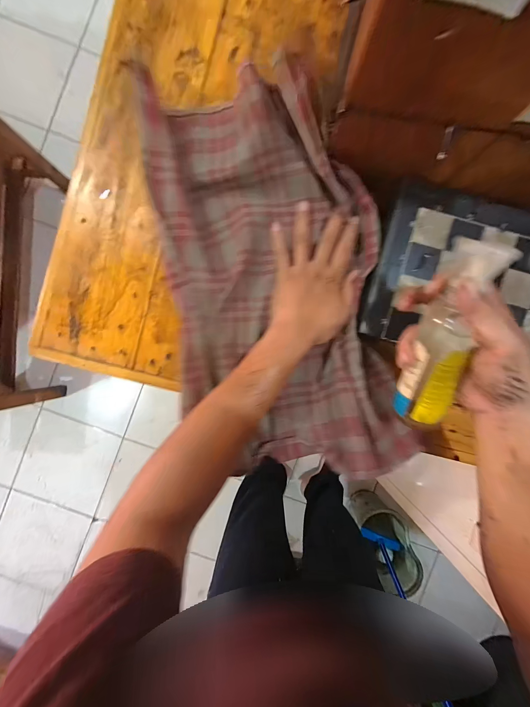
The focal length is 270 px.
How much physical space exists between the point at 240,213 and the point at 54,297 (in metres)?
0.265

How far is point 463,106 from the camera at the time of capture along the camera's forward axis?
22.1 cm

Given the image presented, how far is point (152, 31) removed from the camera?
348mm

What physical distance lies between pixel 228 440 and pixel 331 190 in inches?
12.38

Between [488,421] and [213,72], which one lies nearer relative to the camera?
[488,421]

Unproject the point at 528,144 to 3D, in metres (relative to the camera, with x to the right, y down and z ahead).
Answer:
(0.232, -0.184, 0.236)

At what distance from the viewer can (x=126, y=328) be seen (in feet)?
1.158

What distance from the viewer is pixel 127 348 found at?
35.3 centimetres

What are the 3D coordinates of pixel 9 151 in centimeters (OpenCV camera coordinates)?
(-84.7, -66.8, 88.6)

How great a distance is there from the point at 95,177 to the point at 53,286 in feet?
0.505

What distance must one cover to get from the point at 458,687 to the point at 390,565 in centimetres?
54.2

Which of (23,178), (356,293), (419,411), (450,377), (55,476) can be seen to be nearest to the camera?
(450,377)

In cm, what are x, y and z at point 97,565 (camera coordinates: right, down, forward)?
(-12.5, 15.8, 20.0)

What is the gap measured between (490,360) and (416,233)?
17.9 cm

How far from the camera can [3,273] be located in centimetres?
102.6

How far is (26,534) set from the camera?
1259 mm

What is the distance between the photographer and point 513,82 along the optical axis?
0.638 ft

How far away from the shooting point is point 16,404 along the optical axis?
3.211 feet

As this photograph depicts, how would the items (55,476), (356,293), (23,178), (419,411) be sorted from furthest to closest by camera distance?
(55,476) > (23,178) > (356,293) > (419,411)

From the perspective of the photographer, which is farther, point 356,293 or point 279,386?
point 356,293

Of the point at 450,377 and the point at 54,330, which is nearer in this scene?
the point at 450,377

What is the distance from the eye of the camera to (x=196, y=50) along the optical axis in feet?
1.133

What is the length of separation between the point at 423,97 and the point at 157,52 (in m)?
0.349
